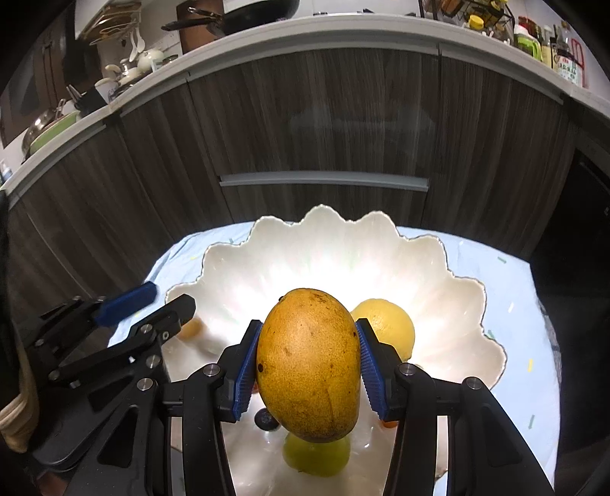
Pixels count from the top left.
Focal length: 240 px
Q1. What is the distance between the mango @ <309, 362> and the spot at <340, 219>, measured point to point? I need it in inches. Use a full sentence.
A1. The straight-line distance between the mango @ <309, 362> and the spot at <340, 219> is 7.1 in.

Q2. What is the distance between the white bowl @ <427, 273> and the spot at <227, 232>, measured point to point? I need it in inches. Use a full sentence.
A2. The straight-line distance between the white bowl @ <427, 273> and the spot at <227, 232> is 11.2 in.

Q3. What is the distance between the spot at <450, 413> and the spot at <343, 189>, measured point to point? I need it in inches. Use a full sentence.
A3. The straight-line distance between the spot at <450, 413> and the spot at <343, 189> is 22.5 in.

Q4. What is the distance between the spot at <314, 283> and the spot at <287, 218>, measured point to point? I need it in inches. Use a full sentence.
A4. The straight-line distance between the spot at <314, 283> and the spot at <287, 218> is 18.6 in.

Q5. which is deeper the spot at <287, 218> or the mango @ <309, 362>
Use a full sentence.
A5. Looking at the spot at <287, 218> and the mango @ <309, 362>, the one further back is the spot at <287, 218>.

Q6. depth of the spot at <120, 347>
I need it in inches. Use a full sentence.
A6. Seen from the camera, the spot at <120, 347> lies at a depth of 3.2 in.

